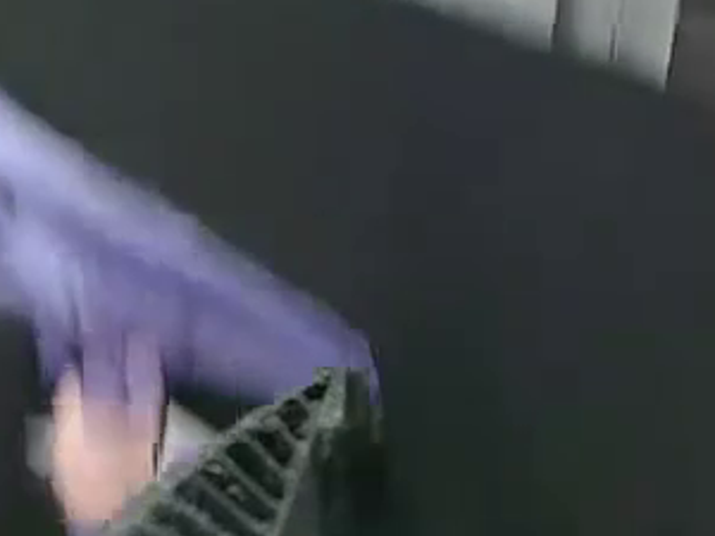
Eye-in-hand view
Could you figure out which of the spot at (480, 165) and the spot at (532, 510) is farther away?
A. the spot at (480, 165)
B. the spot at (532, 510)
A.

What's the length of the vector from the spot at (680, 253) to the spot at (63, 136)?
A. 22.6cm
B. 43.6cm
A.

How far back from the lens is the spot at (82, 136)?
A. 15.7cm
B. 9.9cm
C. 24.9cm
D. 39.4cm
D.

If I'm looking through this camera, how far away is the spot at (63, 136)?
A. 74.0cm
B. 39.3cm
B.

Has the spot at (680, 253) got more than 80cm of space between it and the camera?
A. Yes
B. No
B.

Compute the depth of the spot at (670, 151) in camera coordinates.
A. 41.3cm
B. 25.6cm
A.

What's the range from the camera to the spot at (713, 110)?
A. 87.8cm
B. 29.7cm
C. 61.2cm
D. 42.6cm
D.

